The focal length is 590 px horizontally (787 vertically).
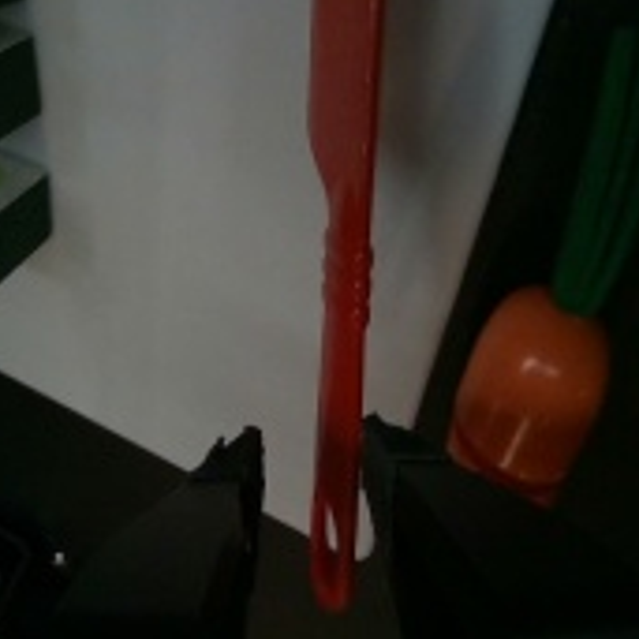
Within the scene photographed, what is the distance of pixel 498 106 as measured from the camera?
17.2 centimetres

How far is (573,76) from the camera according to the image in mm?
163

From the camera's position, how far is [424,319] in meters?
0.207

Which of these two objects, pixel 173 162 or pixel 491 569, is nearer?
pixel 491 569

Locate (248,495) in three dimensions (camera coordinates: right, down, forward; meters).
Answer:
(-0.014, 0.027, 0.117)

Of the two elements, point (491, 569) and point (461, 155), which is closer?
point (491, 569)

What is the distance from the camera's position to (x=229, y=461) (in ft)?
0.386

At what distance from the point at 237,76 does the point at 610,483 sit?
16.4cm

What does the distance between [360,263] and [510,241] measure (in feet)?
0.260

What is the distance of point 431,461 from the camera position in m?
0.114

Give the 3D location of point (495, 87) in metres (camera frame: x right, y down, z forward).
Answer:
(0.049, -0.048, 0.171)

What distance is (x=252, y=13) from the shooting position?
0.184 m

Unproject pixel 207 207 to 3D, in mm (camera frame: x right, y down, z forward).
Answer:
(-42, -31, 219)

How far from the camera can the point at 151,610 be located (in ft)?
0.235

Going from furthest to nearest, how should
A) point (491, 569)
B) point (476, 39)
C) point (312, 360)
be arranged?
point (312, 360) > point (476, 39) > point (491, 569)

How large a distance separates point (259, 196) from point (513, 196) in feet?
0.276

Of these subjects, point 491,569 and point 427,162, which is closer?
point 491,569

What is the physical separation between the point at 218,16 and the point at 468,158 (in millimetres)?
85

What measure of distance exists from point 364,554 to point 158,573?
0.194 metres

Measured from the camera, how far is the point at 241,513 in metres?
0.105

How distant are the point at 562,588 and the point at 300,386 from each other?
166 millimetres

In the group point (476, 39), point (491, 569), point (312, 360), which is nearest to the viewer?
point (491, 569)

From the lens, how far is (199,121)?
205mm
